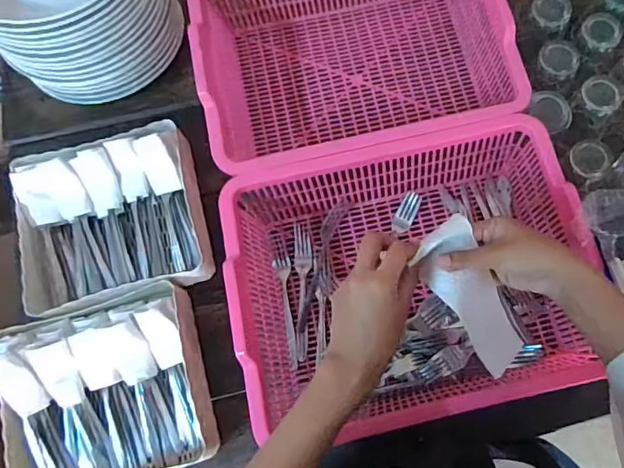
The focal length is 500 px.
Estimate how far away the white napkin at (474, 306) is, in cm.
44.5
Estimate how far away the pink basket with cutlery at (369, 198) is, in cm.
58.2
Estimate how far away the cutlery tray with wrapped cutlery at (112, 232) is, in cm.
62.2
